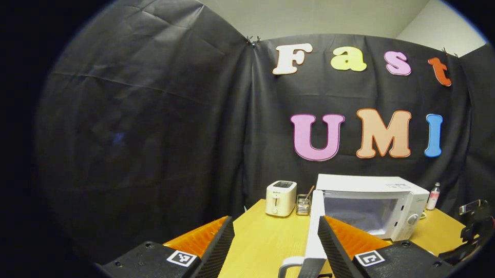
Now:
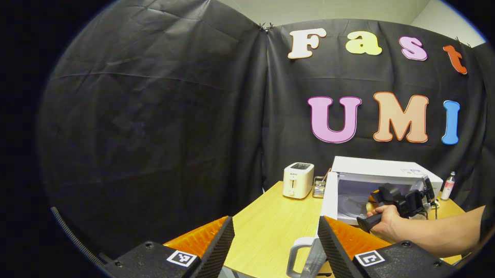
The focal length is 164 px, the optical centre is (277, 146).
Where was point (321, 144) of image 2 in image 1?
[304, 162]
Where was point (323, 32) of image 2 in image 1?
[309, 47]
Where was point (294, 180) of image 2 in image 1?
[277, 198]
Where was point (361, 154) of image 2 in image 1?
[344, 171]
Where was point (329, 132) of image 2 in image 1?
[312, 150]
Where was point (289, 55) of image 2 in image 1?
[274, 70]
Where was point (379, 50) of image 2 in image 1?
[363, 65]
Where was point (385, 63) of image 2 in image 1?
[369, 80]
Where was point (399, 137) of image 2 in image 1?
[382, 153]
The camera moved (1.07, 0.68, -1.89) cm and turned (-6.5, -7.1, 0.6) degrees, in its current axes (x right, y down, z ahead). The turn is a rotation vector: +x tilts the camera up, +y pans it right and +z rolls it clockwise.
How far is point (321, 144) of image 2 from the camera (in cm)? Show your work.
Same point in image 1: (304, 162)
Lens distortion: small
Corrected for the turn = (304, 162) rotated by (6.5, 7.1, -0.6) degrees = (325, 143)
Parallax in x = 325 − 321 = 4 px, too small to triangulate
Depth ≈ 94.8 cm
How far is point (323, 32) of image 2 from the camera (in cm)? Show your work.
Same point in image 1: (309, 47)
Lens distortion: too large to triangulate
Depth ≈ 85.7 cm
